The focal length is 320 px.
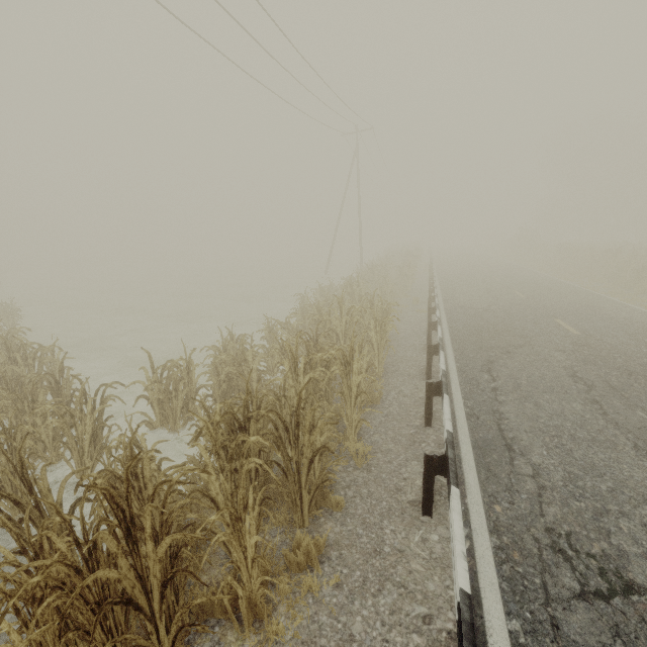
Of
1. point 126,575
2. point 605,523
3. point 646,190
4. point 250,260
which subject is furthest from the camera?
point 250,260

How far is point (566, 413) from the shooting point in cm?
561

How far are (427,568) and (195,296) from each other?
25387mm

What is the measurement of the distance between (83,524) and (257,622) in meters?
1.83

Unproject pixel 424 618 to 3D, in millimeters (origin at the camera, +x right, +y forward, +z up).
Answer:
(914, 2939, -2678)

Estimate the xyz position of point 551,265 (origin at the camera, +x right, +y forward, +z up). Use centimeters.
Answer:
(1840, 2611, 469)

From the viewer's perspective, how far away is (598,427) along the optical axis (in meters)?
5.18

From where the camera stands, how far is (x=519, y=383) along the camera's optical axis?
6.82m

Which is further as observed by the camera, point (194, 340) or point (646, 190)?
point (646, 190)

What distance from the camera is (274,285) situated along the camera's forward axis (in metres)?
29.5

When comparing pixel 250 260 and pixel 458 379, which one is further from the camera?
pixel 250 260

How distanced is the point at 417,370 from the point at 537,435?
335 cm

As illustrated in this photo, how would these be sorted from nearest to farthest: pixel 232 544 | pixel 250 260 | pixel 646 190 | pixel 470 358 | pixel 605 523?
pixel 232 544
pixel 605 523
pixel 470 358
pixel 646 190
pixel 250 260

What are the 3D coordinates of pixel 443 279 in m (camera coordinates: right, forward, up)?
(8.23, 22.22, 3.02)

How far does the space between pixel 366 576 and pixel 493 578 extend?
1227mm

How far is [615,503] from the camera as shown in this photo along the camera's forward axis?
378 centimetres

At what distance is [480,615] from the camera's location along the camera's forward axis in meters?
2.84

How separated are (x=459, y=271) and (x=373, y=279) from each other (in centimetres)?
1017

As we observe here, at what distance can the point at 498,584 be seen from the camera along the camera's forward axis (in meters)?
3.05

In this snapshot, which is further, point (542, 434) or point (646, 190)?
point (646, 190)

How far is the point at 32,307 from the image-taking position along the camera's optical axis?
22875mm
